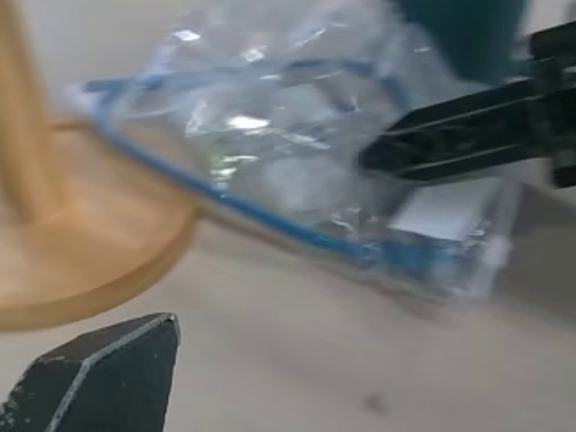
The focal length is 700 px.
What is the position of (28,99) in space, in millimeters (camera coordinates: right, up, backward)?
(-91, 41, -260)

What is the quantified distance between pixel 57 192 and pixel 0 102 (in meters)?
0.039

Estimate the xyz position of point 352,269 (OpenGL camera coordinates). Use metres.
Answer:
(0.024, -0.020, -0.260)

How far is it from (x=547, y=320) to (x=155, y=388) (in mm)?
183

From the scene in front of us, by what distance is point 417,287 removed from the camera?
0.252m

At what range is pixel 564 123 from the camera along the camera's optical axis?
0.238m

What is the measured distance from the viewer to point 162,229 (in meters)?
0.270

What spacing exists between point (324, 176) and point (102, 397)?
20.6 cm

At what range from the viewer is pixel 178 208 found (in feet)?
0.919

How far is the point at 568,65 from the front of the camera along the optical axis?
231mm

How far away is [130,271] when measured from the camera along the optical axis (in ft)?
0.831

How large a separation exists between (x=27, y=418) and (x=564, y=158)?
8.74 inches

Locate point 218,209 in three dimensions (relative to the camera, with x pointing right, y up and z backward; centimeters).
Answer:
(-2.8, 0.2, -29.2)

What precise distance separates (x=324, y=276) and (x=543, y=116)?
0.097 m

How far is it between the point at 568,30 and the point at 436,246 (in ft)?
0.278

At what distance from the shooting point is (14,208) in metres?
0.277

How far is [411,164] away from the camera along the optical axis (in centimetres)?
26.5

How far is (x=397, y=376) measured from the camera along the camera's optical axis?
222 millimetres
